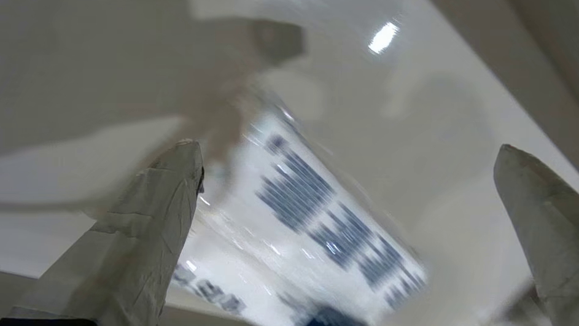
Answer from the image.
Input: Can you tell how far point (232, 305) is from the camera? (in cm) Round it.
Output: 22
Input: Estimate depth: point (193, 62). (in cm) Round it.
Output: 18
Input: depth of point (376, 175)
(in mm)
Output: 255
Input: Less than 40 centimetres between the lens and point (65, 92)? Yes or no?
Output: yes
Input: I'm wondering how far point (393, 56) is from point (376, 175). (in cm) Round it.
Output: 8
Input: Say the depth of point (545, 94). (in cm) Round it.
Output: 26
